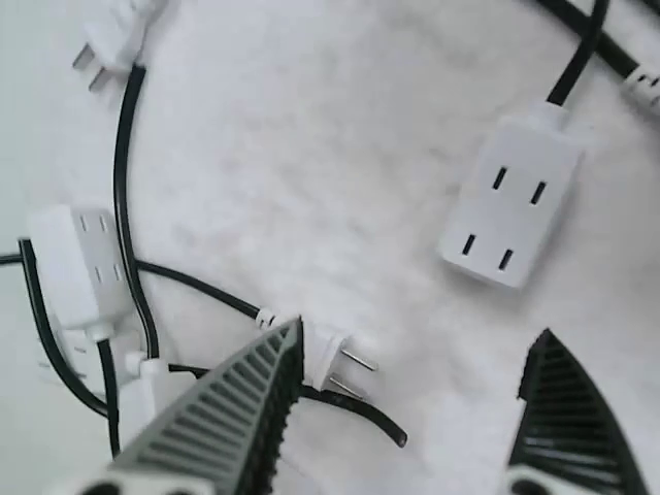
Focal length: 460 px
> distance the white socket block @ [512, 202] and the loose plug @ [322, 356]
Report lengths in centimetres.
9.1 centimetres
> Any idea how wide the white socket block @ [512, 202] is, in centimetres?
2.9 centimetres
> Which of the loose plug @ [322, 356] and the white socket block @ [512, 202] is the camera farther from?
the loose plug
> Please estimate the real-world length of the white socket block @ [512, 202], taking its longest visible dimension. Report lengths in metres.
0.051 metres
